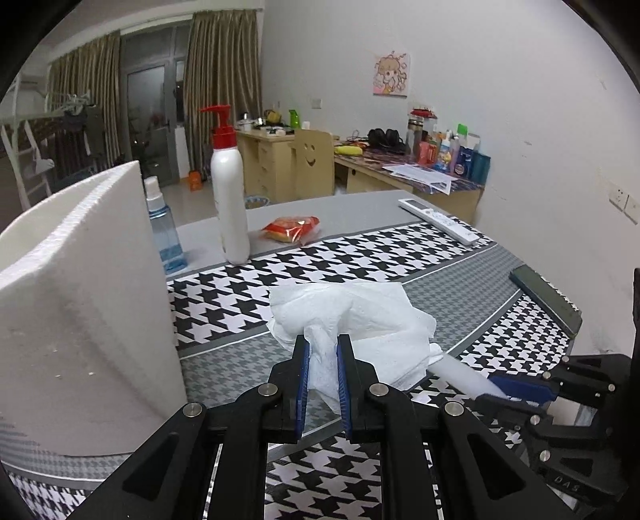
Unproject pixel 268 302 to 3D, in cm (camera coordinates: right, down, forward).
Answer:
(-5.8, 2.6, 26.0)

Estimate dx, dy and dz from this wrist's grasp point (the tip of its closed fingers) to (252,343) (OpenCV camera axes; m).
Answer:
(-0.064, 0.025, 0.087)

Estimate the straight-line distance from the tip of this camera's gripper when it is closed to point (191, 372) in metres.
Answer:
0.14

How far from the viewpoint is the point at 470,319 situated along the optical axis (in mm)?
252

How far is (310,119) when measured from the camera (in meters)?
2.01

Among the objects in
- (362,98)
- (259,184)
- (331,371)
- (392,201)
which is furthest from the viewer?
(259,184)

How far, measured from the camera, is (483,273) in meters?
0.33

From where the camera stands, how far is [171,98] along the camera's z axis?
2.29 meters

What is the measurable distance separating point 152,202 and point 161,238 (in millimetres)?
50

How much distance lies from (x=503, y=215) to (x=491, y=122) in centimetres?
45.0

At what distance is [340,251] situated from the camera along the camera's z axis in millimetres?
347

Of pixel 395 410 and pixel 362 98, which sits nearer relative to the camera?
pixel 395 410

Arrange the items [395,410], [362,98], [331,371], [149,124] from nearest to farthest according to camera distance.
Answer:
[395,410] < [331,371] < [362,98] < [149,124]

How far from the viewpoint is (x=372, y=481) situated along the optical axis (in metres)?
0.12

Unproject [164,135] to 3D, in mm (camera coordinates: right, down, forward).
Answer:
(-2280, -2072, 2584)

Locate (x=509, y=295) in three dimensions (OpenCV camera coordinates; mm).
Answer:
(283, 26, 291)

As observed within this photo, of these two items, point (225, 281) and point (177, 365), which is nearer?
point (177, 365)

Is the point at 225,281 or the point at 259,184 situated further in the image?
the point at 259,184

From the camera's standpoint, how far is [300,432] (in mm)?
69

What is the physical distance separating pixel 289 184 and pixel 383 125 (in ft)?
2.63

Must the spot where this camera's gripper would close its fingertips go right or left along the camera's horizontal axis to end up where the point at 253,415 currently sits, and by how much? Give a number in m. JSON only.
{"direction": "left", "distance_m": 0.021}

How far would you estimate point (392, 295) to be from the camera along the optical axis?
0.15m

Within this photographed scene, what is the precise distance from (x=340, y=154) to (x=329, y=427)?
104.6cm

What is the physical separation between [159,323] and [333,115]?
208.6cm

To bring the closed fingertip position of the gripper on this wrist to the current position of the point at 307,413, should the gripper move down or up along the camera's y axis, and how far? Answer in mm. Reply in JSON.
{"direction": "down", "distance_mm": 68}

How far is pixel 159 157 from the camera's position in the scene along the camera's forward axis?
2730 millimetres

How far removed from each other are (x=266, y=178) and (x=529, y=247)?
185.3 centimetres
